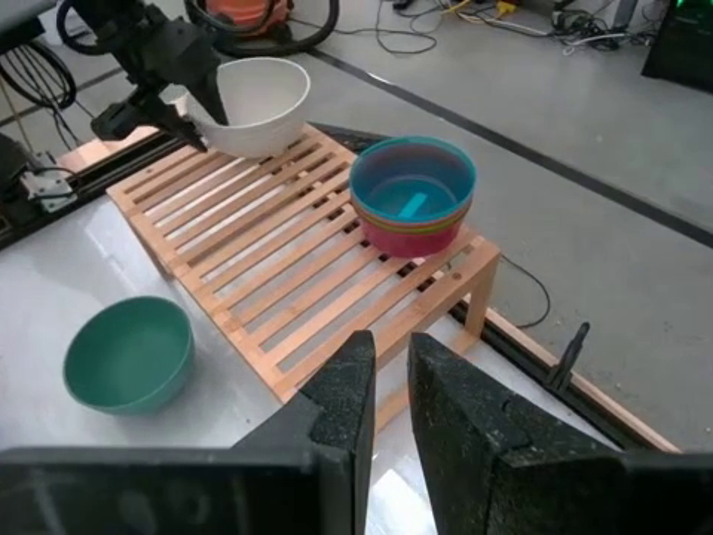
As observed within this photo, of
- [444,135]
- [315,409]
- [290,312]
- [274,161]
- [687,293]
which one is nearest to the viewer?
[315,409]

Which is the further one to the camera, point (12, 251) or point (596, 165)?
point (596, 165)

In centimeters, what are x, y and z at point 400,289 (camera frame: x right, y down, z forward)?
(4.1, 2.1, 45.8)

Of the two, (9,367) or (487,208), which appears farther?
(487,208)

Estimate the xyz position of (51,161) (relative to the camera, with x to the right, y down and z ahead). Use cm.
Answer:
(-60.7, -21.1, 93.6)

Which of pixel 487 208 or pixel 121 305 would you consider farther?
pixel 487 208

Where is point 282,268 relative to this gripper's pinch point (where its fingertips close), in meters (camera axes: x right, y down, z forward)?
(-0.084, -0.018, 0.380)

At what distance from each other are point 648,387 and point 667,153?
3.871 ft

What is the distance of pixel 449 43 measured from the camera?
2.920m

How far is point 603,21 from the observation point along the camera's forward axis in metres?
2.820

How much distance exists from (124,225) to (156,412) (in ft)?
1.277

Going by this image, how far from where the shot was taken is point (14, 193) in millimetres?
790

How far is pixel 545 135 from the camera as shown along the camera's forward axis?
87.76 inches

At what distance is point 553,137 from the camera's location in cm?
221.6

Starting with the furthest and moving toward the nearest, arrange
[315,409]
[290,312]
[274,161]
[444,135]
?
[444,135] → [274,161] → [290,312] → [315,409]

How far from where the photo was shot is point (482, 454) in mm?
62

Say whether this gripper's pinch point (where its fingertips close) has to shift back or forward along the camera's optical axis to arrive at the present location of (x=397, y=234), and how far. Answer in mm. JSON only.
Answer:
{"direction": "forward", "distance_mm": 347}

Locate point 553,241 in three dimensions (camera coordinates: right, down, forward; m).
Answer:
(0.732, -0.096, 1.799)

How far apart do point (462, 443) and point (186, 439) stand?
1.889 ft

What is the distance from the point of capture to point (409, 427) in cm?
55.4

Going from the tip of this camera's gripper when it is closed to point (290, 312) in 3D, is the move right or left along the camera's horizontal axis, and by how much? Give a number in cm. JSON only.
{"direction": "left", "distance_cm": 7.1}

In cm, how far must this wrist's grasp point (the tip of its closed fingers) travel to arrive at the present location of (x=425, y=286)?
42.4

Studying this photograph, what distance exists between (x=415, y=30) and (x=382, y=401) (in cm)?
305.3

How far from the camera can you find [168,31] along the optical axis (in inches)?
17.95

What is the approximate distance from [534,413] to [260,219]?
1.686 feet

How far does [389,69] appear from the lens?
2.783 meters

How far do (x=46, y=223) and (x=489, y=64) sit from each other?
2.505m
